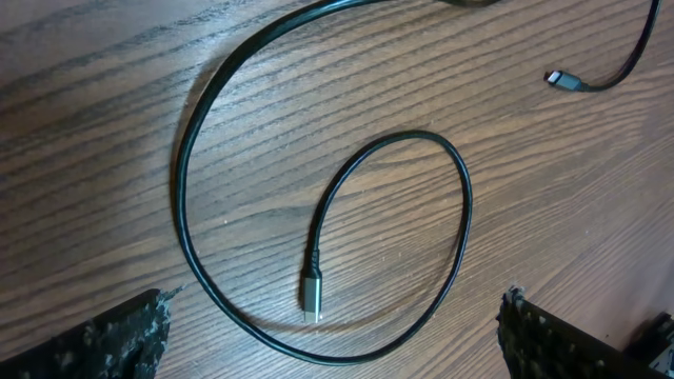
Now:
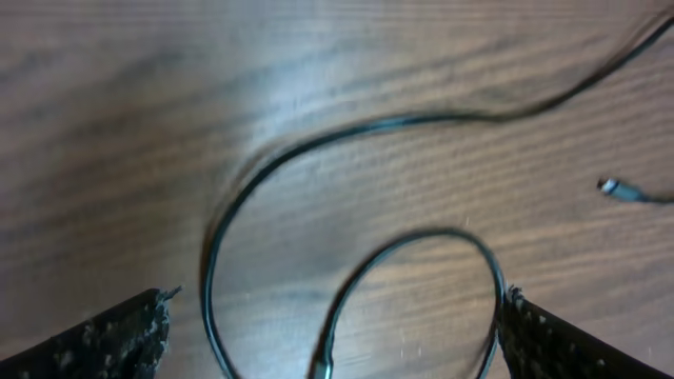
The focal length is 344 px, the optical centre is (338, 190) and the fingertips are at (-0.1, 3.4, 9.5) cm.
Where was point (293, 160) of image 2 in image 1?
[252, 61]
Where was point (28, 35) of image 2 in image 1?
out of view
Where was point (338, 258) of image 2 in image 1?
[312, 170]
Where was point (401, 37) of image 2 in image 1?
out of view
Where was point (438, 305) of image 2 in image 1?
[412, 208]
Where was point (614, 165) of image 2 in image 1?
[557, 57]
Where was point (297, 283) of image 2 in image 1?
[274, 201]
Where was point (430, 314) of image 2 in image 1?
[405, 217]
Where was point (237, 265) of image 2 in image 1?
[208, 187]
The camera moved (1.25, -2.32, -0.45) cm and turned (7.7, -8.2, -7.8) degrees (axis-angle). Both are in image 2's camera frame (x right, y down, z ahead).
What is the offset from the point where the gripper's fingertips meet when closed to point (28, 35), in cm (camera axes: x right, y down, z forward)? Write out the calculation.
In image 1: out of view, so can't triangulate
Depth ≈ 13.3 cm
Right of the camera ≈ -12.1 cm
Down from the camera ≈ -6.1 cm
Offset = (right, down, depth) - fingertips = (-12.1, -6.1, 13.3) - (-0.1, 3.4, 9.5) = (-12.0, -9.5, 3.8) cm
Between the fingers? no
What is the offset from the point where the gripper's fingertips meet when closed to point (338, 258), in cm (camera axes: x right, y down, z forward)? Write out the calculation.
In image 1: (312, 170)
Lens distortion: small
Without the rotation = (312, 170) rotated by (-7.7, 8.2, 7.8) degrees = (361, 216)
Parallax in y = 216 - 258 = -42 px
Pixels from centre = 216 - 190 = 26 px
Depth = (focal length * move down - pixels from centre * move ahead) / parallax = (344 * (-2.32) - 26 * (-0.45)) / (-42) = (-798.08 - (-11.7)) / (-42) = -786.38 / (-42) = 18.7 cm
Right of the camera = (x - centre x) * depth / focal length = (338 - 338) * 18.7 / 344 = 0.0 cm
Down from the camera = (y - centre y) * depth / focal length = (258 - 190) * 18.7 / 344 = 3.7 cm
Offset = (right, down, depth) - fingertips = (0.0, 3.7, 18.7) - (-0.1, 3.4, 9.5) = (0.1, 0.3, 9.2) cm
Between the fingers? no
